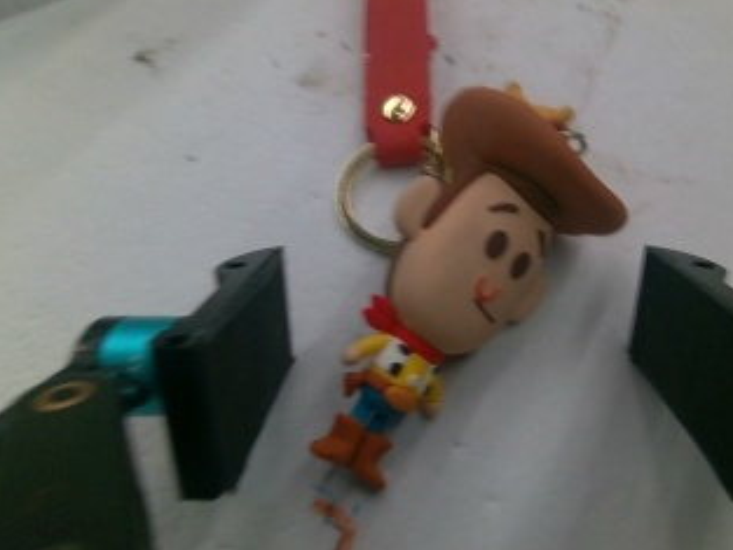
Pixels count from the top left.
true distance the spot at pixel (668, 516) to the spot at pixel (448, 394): 1.7 inches
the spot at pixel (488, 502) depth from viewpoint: 3.5 inches
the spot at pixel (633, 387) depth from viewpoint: 3.8 inches
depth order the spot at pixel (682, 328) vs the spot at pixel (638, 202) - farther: The spot at pixel (638, 202)
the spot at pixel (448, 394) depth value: 3.9 inches
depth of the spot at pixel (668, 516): 3.3 inches
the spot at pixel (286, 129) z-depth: 5.3 inches
